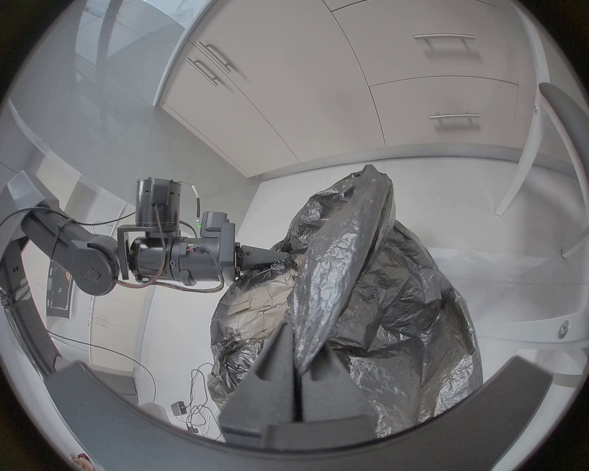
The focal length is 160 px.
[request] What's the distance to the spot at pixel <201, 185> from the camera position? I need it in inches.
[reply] 28.9
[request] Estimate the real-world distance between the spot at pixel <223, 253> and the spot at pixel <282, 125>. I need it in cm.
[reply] 56.8
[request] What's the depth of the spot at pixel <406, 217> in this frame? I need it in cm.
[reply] 44.6
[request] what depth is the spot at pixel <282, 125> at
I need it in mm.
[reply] 529
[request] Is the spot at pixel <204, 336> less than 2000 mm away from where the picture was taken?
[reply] yes
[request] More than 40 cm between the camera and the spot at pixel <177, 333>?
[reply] yes
